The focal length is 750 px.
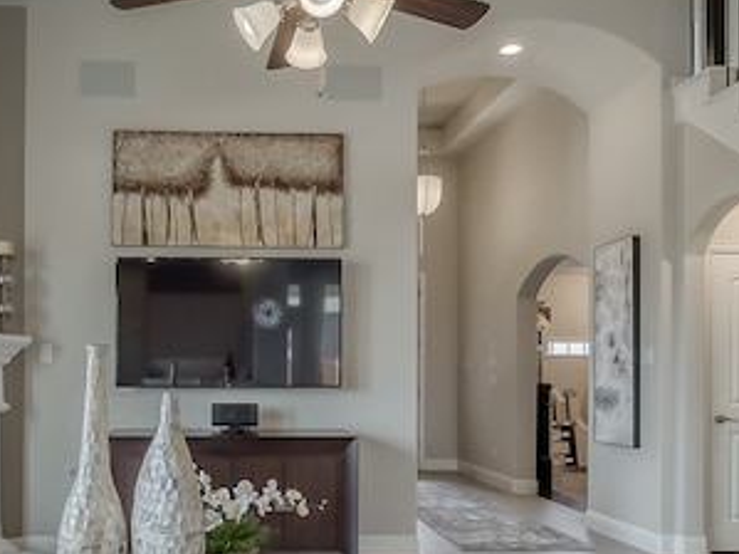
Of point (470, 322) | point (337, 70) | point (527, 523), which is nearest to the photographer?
point (337, 70)

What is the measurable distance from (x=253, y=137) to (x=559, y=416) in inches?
249

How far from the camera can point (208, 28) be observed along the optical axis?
4786 millimetres

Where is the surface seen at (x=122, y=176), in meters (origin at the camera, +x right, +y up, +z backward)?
(-1.53, 0.61, -4.56)

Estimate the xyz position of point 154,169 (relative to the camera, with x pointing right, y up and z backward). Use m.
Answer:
(-1.34, 0.66, -4.61)

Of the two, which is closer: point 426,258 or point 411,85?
point 411,85

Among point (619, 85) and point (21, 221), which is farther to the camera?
point (619, 85)

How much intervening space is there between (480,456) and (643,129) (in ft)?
13.3

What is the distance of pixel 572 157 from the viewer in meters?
6.73

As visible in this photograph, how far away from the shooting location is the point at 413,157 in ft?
16.3

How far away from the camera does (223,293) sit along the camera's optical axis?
14.9 feet

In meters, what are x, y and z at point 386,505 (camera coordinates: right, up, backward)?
(0.10, -1.42, -4.62)

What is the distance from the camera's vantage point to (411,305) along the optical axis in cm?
485

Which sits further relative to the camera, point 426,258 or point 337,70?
point 426,258

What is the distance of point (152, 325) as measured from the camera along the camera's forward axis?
14.5 ft

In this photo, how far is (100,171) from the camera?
457 cm

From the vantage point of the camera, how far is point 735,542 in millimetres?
5114

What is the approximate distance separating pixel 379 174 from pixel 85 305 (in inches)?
79.0

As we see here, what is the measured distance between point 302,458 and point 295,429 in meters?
0.36

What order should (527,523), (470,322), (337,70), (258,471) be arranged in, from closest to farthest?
(258,471), (337,70), (527,523), (470,322)

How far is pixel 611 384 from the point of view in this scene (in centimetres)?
563

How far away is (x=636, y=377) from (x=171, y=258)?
3.18m

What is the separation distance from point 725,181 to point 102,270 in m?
3.73
